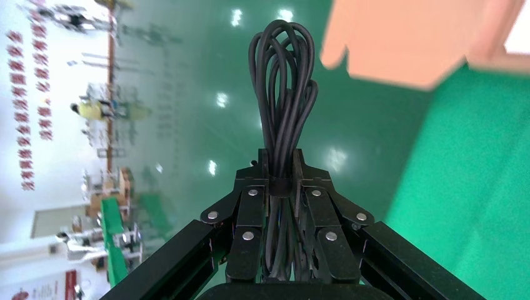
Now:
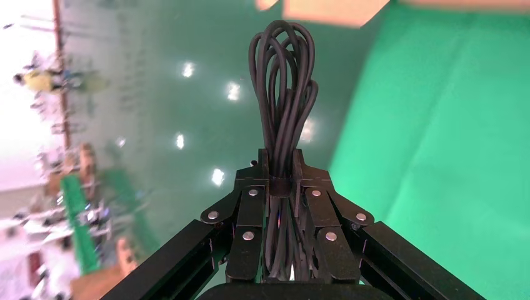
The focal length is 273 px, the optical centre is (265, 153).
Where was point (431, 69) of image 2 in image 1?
[500, 129]
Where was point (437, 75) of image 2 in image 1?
[506, 136]
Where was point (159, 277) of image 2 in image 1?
on the gripper
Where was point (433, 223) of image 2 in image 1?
[509, 284]
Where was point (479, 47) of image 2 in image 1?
out of view
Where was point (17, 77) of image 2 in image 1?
[73, 106]
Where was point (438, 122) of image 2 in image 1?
[509, 181]
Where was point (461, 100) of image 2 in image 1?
out of view
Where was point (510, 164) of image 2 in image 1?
out of view
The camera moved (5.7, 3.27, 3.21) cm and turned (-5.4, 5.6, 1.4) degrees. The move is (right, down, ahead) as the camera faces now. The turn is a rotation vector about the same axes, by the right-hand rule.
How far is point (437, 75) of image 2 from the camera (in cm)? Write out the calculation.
Same point in image 1: (506, 136)
Lens distortion: small
With the camera's turn undone = (506, 136) rotated by (5.4, -5.6, -1.4) degrees = (464, 107)
Parallax in y = 107 − 75 = 32 px
Pixels from centre = 107 − 153 = -46 px
Depth = (focal length × move down − pixels from centre × move ahead) ÷ parallax = (273 × 3.27 − (-46) × 3.21) ÷ 32 = (892.71 − (-147.66)) ÷ 32 = 1040.37 ÷ 32 = 32.5 cm
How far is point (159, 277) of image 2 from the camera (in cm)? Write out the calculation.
Same point in image 1: it moves with the camera, so can't triangulate
Depth ≈ 8.0 cm
